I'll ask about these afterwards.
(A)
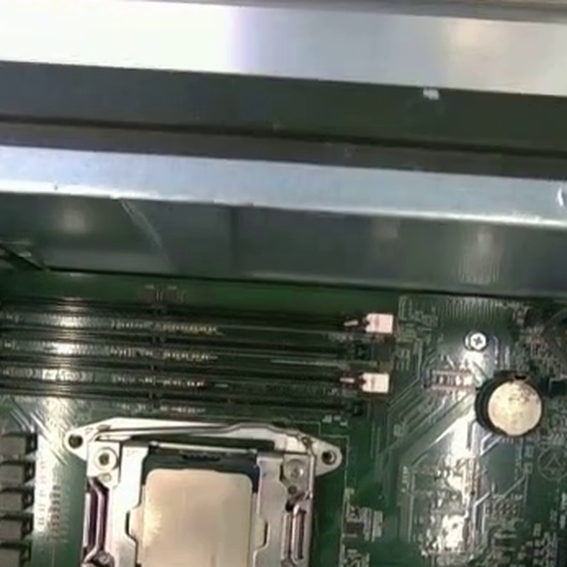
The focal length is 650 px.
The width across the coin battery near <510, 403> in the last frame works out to 24 millimeters.
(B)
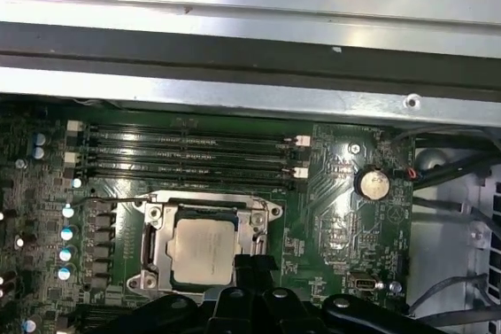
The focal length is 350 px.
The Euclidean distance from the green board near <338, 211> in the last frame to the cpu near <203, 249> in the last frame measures 98 millimeters.
